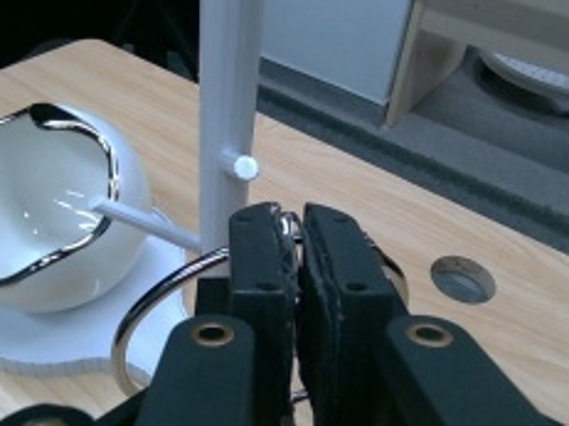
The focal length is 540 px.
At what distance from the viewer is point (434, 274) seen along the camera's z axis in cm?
43.5

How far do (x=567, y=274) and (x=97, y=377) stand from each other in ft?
1.204

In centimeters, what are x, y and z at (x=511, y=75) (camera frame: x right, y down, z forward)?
(76.7, -47.1, 189.0)

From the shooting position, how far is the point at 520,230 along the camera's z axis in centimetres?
143.6

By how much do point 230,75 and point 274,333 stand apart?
0.113 m

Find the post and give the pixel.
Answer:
(232,92)

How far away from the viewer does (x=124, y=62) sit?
0.645 meters

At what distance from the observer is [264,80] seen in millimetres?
1896

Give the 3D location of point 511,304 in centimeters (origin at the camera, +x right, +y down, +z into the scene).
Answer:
(16.8, 6.8, 41.5)

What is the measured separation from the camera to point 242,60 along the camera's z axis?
16.9 cm

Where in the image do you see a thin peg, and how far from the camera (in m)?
(144,220), 0.217 m

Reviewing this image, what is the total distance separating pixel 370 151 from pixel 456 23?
0.415m

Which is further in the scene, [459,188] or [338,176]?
[459,188]

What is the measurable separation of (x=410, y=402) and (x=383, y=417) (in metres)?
0.014

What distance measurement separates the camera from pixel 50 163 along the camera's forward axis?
0.371 m

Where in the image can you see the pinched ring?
[151,313]

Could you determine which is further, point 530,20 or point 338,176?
point 530,20

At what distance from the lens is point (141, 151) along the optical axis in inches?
20.25

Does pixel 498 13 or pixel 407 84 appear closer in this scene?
pixel 498 13

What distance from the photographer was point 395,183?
1.689 ft
